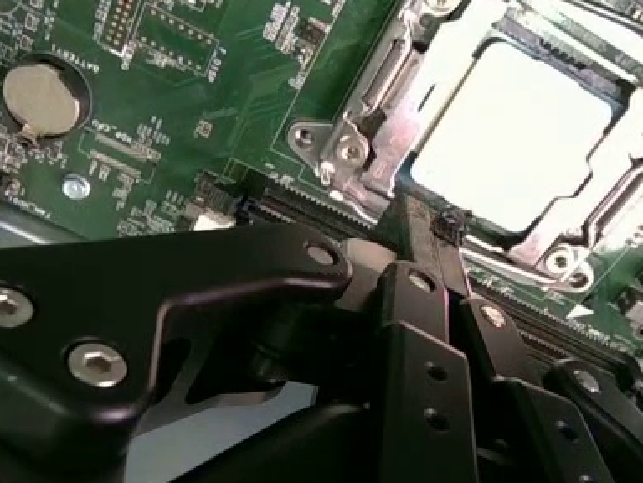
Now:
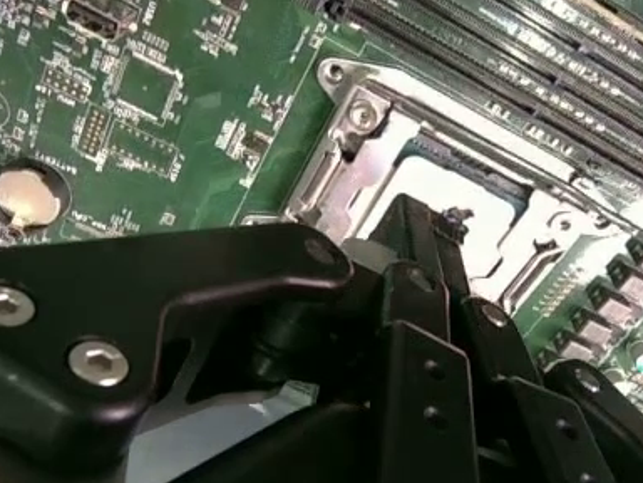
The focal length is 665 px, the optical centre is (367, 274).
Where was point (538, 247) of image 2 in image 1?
[634, 161]
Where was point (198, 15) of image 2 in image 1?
out of view
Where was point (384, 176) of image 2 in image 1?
[461, 71]
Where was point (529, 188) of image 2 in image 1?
[630, 86]
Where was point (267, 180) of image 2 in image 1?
[320, 80]
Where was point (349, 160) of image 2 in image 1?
[421, 50]
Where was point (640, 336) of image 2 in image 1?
out of view
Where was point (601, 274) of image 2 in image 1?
out of view
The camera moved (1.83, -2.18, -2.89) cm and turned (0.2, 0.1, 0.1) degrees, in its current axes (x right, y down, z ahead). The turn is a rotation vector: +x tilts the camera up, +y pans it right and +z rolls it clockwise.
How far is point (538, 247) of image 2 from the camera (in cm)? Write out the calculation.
Match in image 1: (634, 161)
Lens distortion: small
Corrected for the turn = (634, 161) rotated by (-0.2, -0.1, -0.1) degrees = (632, 163)
Disparity in x = 632 - 538 = 94 px
Pixels from centre = 632 - 367 = 265 px
Depth = (focal length * move right - pixels from centre * move ahead) / disparity = (665 * 1.83 - 265 * (-2.89)) / 94 = (1216.95 - (-765.85)) / 94 = 1982.8 / 94 = 21.1 cm
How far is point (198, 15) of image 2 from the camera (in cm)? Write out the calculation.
Match in image 1: out of view, so can't triangulate
Depth ≈ 17.7 cm
